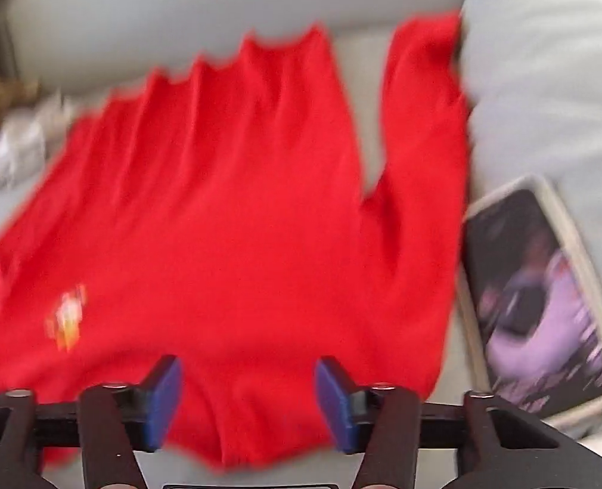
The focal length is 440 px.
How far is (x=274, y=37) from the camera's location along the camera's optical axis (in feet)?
1.96

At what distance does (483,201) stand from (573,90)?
0.12 meters

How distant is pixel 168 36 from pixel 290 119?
0.34 m

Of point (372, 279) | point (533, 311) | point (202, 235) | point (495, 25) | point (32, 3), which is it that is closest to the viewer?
point (533, 311)

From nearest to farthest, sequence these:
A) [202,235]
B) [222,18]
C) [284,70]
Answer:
[202,235], [284,70], [222,18]

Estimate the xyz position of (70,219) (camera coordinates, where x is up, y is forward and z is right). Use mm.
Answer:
(30, 452, -258)

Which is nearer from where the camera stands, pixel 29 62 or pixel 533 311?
pixel 533 311

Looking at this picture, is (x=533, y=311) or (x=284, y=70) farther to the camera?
(x=284, y=70)

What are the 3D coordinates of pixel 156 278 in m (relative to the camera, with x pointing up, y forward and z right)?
(-0.027, 0.340, -0.115)

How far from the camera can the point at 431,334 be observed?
9.61 inches

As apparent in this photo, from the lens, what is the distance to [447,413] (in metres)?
0.09

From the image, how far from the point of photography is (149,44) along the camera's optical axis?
656 mm

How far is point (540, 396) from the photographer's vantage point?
0.20 metres

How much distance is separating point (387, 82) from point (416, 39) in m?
0.07

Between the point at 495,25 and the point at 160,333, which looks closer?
the point at 160,333

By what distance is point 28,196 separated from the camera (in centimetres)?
52.8

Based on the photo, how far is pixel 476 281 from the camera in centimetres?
27.1

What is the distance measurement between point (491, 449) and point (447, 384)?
186 millimetres

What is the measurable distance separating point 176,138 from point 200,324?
0.28 m

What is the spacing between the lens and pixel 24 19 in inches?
27.34

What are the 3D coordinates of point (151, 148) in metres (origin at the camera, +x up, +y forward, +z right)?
(0.116, 0.500, -0.176)

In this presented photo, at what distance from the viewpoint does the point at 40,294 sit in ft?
1.18

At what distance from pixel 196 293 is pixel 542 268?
0.23 meters
